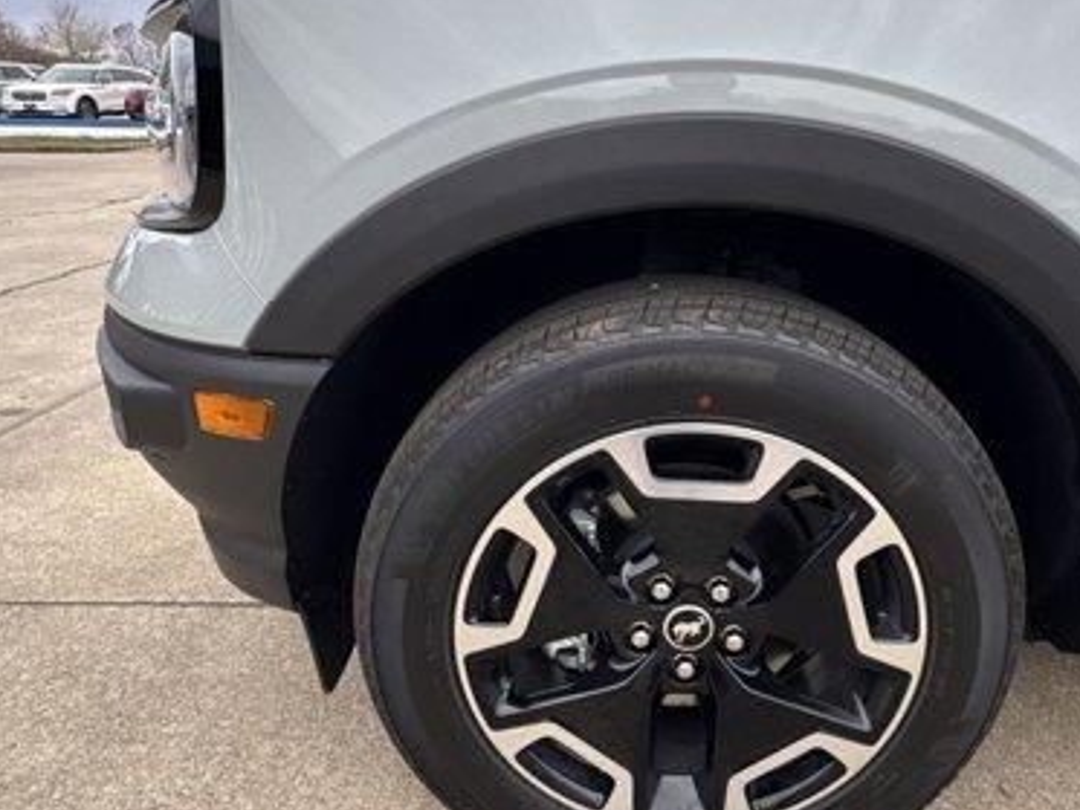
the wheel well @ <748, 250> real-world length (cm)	86
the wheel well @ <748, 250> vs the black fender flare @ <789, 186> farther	wheel well
